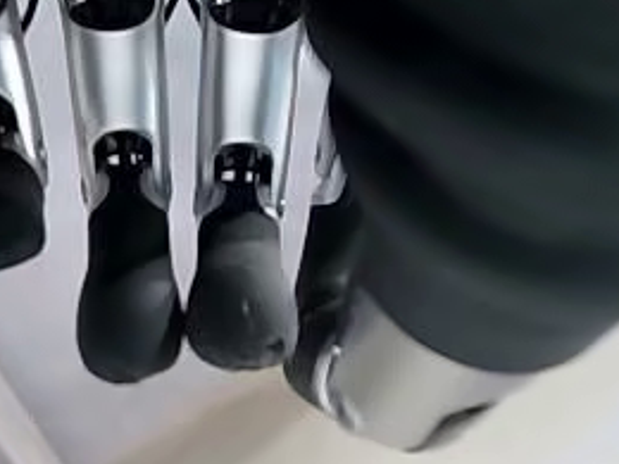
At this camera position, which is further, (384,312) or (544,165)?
(384,312)

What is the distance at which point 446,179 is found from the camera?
7.4 centimetres

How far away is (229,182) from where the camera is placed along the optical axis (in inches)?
5.48

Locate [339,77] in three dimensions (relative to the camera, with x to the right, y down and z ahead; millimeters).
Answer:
(3, -16, 79)

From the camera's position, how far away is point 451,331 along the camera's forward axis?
9.2 centimetres

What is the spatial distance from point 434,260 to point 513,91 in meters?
0.023

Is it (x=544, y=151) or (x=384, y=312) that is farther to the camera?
(x=384, y=312)

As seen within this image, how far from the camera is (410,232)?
0.269ft

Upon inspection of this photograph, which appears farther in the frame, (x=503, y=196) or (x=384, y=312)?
(x=384, y=312)

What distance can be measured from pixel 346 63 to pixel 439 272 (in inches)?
0.98

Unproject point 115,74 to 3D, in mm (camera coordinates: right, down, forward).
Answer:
(-36, -29, 136)

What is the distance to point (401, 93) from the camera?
0.071 m

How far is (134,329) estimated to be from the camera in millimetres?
125

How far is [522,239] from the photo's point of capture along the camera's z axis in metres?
0.076

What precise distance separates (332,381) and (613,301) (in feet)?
0.172

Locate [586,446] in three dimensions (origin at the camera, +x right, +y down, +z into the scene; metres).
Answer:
(0.053, 0.042, 0.154)

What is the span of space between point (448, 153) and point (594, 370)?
0.097m

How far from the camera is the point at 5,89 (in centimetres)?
13.0

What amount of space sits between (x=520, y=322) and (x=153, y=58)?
3.37 inches

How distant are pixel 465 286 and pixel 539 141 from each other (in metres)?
0.023

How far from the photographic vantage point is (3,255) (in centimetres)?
12.1
